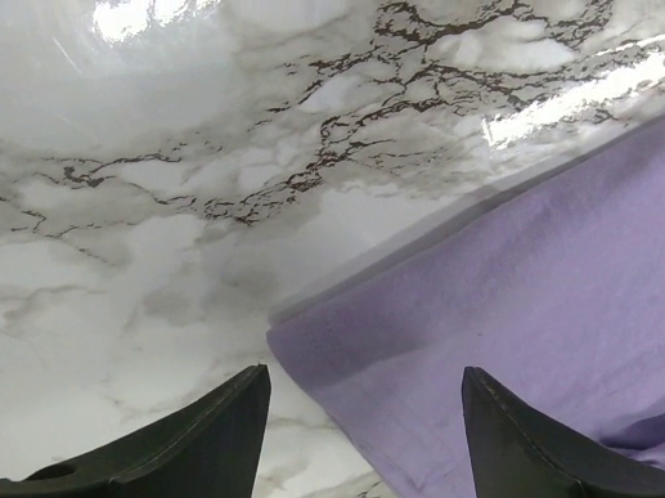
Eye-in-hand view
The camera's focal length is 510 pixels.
Prompt: Please say whether the cloth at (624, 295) lies to the right of the robot's hand.
Response: Yep.

Prompt: What's the depth to the cloth? A rough figure will do.
Response: 0.19 m.

